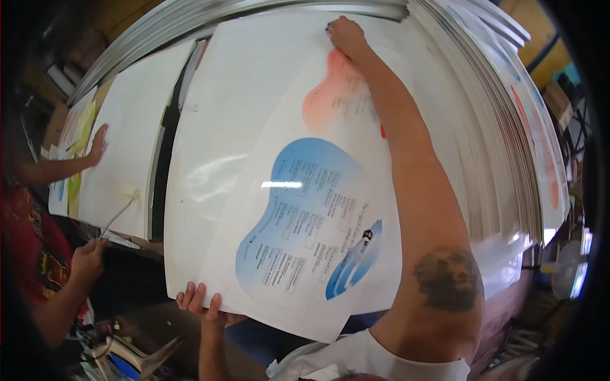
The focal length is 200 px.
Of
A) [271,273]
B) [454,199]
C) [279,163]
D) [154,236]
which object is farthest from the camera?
[154,236]

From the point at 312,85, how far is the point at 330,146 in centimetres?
14.5

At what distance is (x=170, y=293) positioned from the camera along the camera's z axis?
291 mm

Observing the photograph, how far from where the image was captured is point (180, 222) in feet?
1.057

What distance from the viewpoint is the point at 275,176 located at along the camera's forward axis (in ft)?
1.109

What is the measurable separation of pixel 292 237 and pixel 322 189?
0.094 m

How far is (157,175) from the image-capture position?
41.8 cm

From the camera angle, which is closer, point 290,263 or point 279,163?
point 290,263

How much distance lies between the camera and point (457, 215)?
0.174 m

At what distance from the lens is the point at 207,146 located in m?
0.351

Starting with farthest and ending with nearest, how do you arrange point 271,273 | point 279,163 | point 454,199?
point 279,163, point 271,273, point 454,199

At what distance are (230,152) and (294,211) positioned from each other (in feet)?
0.528

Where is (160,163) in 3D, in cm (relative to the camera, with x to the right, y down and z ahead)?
(-37.1, -5.8, 42.8)

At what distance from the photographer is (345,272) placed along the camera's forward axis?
296mm

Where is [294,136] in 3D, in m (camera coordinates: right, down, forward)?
(-0.007, -0.089, 0.352)

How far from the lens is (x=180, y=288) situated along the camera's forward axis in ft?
0.963

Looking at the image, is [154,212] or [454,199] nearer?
[454,199]

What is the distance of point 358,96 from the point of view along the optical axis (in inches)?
14.52

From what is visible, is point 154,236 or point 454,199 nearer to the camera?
point 454,199

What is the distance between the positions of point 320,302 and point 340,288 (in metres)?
0.042

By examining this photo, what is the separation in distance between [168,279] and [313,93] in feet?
1.619

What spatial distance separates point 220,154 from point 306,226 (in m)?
0.206

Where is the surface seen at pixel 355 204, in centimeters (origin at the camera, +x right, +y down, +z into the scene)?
(9.7, 3.4, 32.2)
